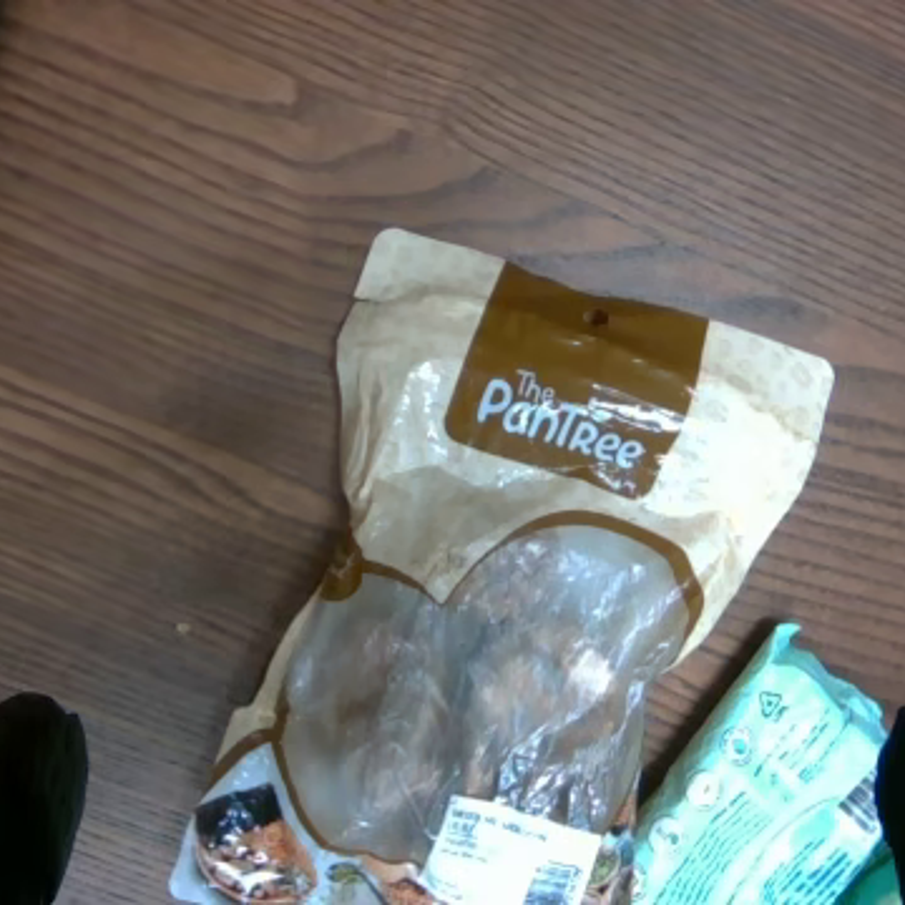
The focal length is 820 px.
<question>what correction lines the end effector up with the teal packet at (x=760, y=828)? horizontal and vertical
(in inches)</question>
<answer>Right by 3.8 inches, then down by 6.2 inches</answer>
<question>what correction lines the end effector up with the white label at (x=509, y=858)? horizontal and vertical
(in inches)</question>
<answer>Right by 0.5 inches, then down by 5.8 inches</answer>
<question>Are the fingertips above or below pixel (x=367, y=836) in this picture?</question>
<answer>Above</answer>
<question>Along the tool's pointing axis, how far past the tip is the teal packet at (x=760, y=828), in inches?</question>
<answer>4.6 inches</answer>
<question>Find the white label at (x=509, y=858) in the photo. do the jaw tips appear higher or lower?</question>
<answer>Higher</answer>
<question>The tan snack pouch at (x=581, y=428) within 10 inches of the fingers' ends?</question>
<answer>Yep</answer>
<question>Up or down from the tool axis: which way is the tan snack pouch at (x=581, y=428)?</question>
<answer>Down</answer>
